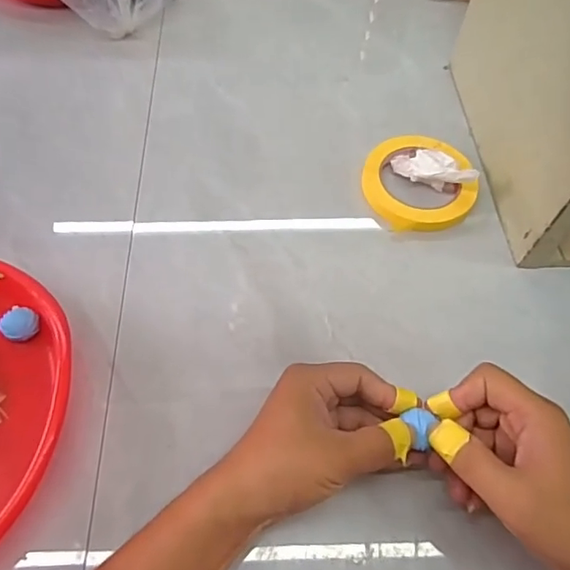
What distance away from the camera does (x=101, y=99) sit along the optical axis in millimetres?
582

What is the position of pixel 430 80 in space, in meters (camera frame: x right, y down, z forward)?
(0.168, -0.238, 0.591)

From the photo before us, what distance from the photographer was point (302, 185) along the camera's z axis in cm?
51.8

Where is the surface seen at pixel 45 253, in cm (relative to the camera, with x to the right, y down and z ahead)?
(-22.1, -3.0, 47.2)

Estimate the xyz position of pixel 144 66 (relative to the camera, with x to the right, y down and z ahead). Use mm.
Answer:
(-171, -266, 604)

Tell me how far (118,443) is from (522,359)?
0.327 m

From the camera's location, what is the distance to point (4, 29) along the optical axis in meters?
0.618

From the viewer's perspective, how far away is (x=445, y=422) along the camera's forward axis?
0.350 metres

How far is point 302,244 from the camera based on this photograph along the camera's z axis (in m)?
0.485

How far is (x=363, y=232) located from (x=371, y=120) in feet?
0.461

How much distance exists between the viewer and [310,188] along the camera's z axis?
0.518m

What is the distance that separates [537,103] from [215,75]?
1.136 feet

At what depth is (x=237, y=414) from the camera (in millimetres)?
410

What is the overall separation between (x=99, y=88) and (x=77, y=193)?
0.535 ft

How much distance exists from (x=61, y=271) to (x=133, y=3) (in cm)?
37.4

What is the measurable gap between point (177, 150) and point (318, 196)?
6.27 inches

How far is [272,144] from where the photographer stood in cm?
54.0

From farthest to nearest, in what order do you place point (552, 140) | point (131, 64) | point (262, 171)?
point (131, 64) → point (262, 171) → point (552, 140)

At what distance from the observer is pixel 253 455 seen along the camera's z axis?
0.333 m

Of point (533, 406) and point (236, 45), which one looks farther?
point (236, 45)

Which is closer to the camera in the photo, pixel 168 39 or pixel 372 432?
pixel 372 432

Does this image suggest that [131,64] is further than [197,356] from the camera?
Yes

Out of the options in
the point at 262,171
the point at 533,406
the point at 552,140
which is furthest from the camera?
the point at 262,171
